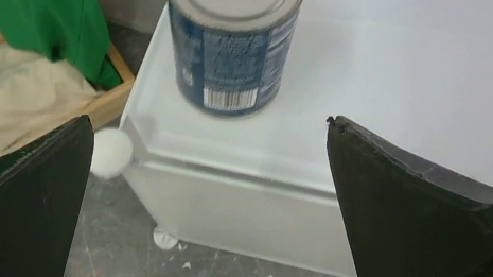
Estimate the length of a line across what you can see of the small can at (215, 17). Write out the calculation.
Physical size ≈ 7.6 cm
Opposite edges: (169, 4), (290, 38)
Apparent size = sqrt((290 - 169)^2 + (38 - 4)^2) = 126 px
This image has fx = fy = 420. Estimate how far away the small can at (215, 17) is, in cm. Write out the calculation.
Depth = focal length * physical size / apparent size = 420 * 7.6 / 126 = 25.3 cm
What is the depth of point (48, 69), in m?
0.62
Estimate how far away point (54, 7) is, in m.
0.45
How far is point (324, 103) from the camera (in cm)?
31.9
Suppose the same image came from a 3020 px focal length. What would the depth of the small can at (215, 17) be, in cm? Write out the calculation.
Depth = focal length * physical size / apparent size = 3020 * 7.6 / 126 = 182.2 cm
